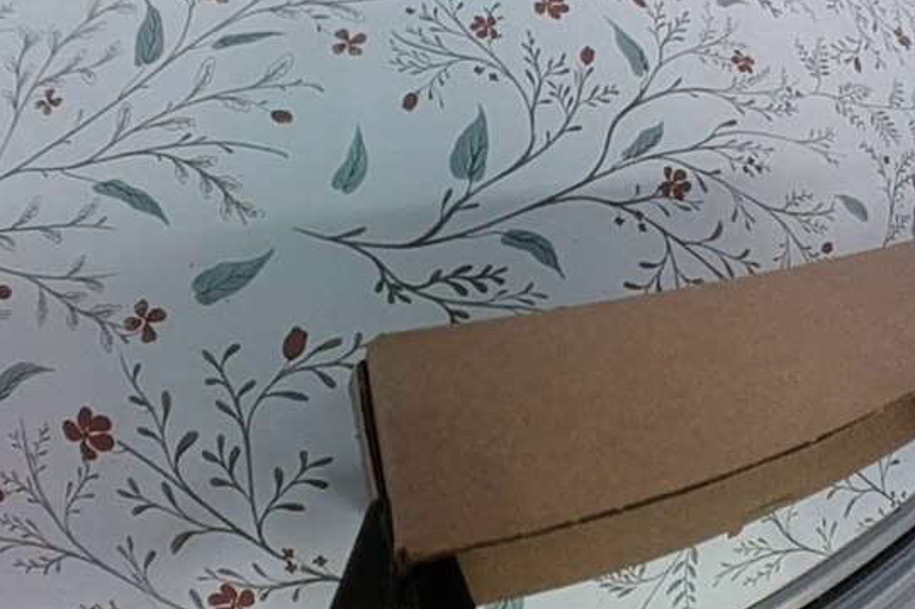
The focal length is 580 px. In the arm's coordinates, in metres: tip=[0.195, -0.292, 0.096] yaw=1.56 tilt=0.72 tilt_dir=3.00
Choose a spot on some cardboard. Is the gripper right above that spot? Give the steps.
Cardboard: pixel (566, 446)
Going straight down, the gripper lands at: (369, 463)
Error right in the picture: about 0.025 m
Error up in the picture: about 0.014 m
Picture right, in the arm's axes = (cos(yaw), sin(yaw)) = (cos(1.56), sin(1.56)) = (0.011, 1.000)
Picture up, in the arm's axes = (-sin(yaw), cos(yaw)) = (-1.000, 0.011)
Move = error right * picture right + error up * picture up = 0.025 * (0.011, 1.000) + 0.014 * (-1.000, 0.011) = (-0.014, 0.025) m
Goal = tip + move = (0.195, -0.292) + (-0.014, 0.025) = (0.181, -0.267) m
Distance to move = sqrt((-0.014)^2 + 0.025^2) = 0.029 m
Lined up (within 0.02 m)? 0.029 >= 0.02, so no
